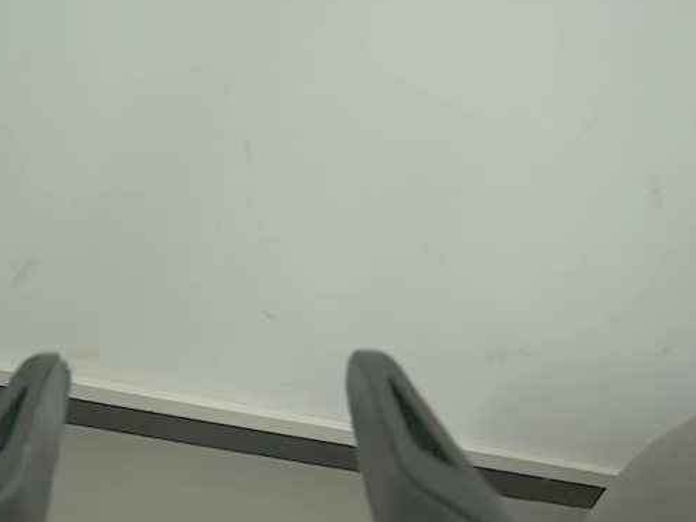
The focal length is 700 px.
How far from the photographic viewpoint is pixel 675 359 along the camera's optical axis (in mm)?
931

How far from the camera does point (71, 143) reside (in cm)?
65.1

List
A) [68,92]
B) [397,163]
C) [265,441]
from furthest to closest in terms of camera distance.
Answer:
[265,441] → [397,163] → [68,92]

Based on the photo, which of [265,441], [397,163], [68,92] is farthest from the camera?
[265,441]

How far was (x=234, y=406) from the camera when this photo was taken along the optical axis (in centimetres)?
82.4

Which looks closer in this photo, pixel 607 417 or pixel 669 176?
pixel 669 176

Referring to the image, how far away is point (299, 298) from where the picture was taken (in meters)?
0.782

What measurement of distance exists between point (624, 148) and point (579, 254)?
0.120m

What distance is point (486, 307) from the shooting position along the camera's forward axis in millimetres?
839

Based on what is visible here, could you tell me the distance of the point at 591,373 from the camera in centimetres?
91.6

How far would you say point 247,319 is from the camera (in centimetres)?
77.9

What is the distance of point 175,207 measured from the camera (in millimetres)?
703

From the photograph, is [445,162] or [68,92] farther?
[445,162]

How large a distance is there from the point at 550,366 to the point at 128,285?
1.690 ft

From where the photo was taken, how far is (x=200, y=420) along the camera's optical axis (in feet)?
2.695

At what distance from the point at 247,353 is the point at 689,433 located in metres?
0.435

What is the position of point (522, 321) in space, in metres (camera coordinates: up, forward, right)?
(-0.071, 0.859, 0.196)

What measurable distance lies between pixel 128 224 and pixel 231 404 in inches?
10.38

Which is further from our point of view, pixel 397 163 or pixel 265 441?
pixel 265 441

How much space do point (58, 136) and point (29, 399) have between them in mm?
622

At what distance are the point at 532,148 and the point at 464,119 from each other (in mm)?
81

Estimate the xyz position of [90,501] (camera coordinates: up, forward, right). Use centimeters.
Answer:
(-26.0, 69.6, -27.4)

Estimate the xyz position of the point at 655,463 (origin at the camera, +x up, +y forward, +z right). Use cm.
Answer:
(-18.6, 68.6, 27.5)
